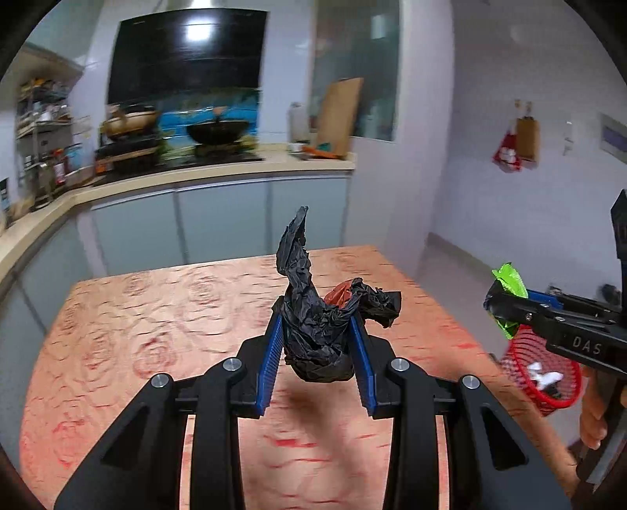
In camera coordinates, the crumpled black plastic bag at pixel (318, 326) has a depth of 4.2 inches.
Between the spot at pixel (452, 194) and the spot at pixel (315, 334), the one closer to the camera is the spot at pixel (315, 334).
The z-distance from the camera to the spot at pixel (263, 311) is 12.7 inches.
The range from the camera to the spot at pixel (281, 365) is 9.8 inches.
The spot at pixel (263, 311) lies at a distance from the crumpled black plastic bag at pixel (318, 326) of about 9.1 inches.
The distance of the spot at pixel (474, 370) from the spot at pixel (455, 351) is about 1.6 inches.
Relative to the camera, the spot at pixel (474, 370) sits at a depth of 9.4 inches.
